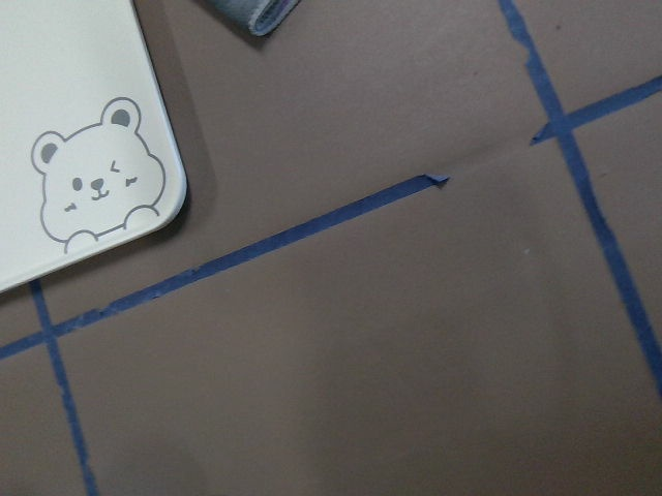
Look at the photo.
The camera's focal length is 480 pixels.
1. Need depth of pixel (557, 293) from the camera.
29.3 cm
2. If you measured straight from pixel (558, 403) to pixel (328, 99) with a ruler, what would you get?
24.4 cm
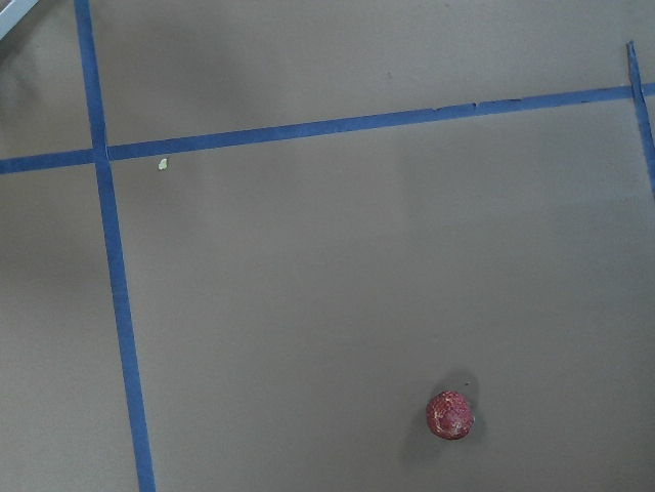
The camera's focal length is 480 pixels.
3. Need depth of pixel (517, 52) from the camera.
35.7 cm
4. If you measured straight from pixel (574, 181) to pixel (286, 94) with a ruler, what would you get?
22.2 cm
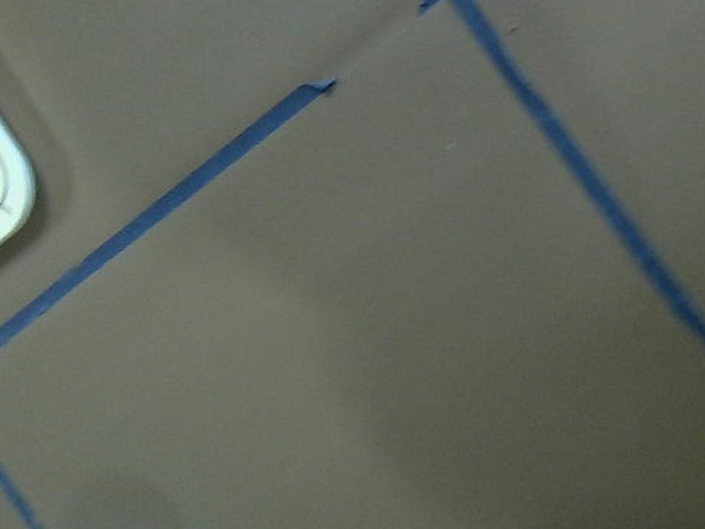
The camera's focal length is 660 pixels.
5. Need depth of pixel (3, 486) from the camera.
42.5 cm
6. If you measured straight from pixel (656, 336) to pixel (195, 240) with a ruler, what would you get?
24.2 cm
